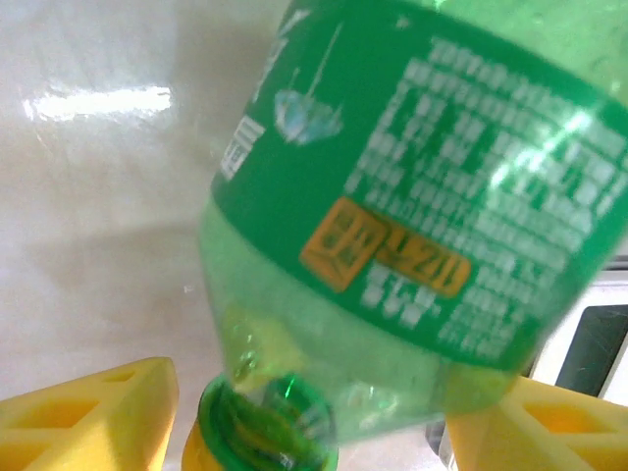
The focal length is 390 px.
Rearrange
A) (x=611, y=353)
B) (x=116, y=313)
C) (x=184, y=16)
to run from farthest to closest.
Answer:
(x=611, y=353) → (x=116, y=313) → (x=184, y=16)

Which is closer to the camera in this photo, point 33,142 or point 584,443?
point 584,443

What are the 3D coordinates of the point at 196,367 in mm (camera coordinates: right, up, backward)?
(-32, -37, -112)

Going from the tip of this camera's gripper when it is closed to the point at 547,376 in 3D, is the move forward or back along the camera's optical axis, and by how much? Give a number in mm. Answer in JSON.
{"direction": "forward", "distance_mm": 30}

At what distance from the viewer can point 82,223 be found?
90 millimetres

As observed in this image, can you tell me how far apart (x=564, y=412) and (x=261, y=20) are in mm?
98

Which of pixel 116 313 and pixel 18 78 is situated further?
pixel 116 313

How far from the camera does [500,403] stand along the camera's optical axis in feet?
0.23

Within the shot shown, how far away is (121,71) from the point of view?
80 mm

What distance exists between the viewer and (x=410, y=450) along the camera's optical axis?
14.5 cm

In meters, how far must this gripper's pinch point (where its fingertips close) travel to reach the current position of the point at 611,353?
0.10

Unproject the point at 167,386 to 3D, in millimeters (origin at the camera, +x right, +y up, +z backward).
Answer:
(-32, -34, -89)

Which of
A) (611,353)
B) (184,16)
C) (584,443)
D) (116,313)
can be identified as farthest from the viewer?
(611,353)

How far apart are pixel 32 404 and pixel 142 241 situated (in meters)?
0.04

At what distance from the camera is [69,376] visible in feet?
0.34

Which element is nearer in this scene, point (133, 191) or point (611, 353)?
point (133, 191)

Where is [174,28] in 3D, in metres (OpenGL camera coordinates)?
(-0.028, 0.043, -0.079)

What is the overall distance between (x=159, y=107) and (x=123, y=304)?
0.05 m

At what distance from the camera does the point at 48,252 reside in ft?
0.30

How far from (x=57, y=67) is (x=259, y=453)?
0.279 feet

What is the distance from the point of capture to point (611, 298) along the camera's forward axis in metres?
0.12

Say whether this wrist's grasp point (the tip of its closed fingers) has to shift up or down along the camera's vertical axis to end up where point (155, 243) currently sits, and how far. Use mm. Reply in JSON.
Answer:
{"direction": "up", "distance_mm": 33}

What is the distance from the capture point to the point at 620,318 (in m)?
0.12

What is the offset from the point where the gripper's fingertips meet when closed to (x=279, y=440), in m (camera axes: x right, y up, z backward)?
(-0.006, -0.001, 0.026)

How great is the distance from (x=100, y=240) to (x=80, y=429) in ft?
0.15

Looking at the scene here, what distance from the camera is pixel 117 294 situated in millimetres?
99

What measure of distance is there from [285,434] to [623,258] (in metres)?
0.12
